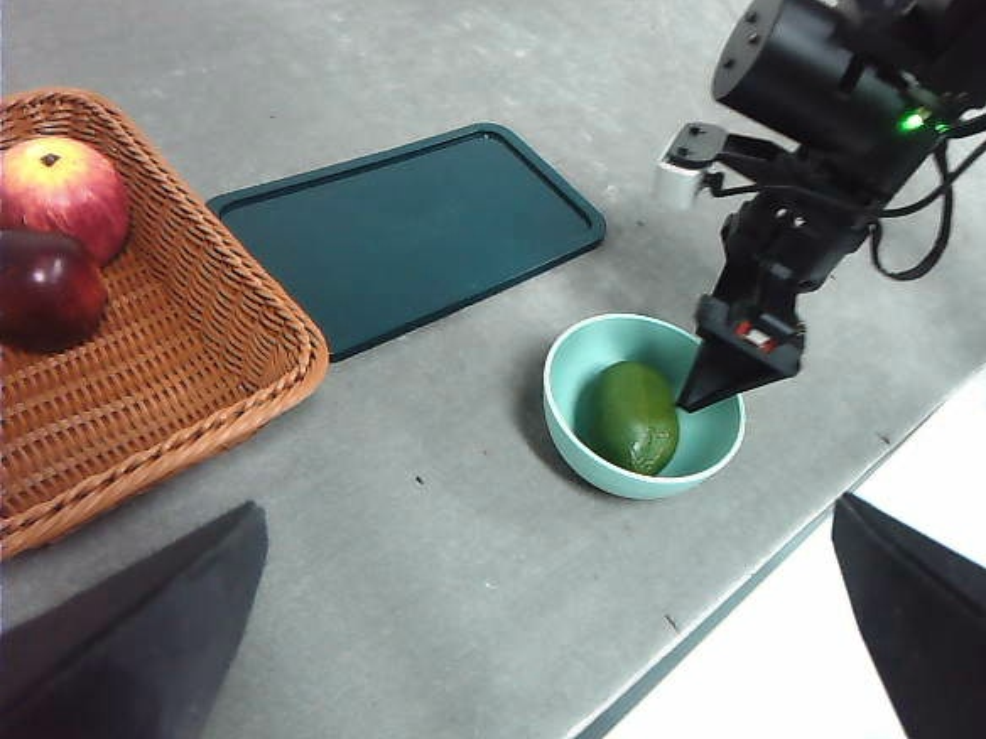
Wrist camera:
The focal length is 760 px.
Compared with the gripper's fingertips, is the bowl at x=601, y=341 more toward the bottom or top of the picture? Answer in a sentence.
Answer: The bowl at x=601, y=341 is nearer the top of the picture than the gripper's fingertips.
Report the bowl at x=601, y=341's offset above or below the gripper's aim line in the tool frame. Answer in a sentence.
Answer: In the gripper's frame, the vertical correction needed to align with the bowl at x=601, y=341 is 103 mm down.
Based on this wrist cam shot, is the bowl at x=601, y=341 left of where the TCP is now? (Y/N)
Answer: N
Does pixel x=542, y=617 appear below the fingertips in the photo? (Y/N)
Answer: Y.
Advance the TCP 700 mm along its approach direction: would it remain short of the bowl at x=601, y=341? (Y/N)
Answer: N
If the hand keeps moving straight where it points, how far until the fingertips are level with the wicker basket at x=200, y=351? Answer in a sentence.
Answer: For the fingertips to be even with the wicker basket at x=200, y=351, the arm must advance 311 mm.
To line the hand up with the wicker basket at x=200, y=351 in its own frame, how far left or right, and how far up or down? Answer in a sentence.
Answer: The sideways and vertical offset from the gripper's axis to the wicker basket at x=200, y=351 is 206 mm to the left and 95 mm down.
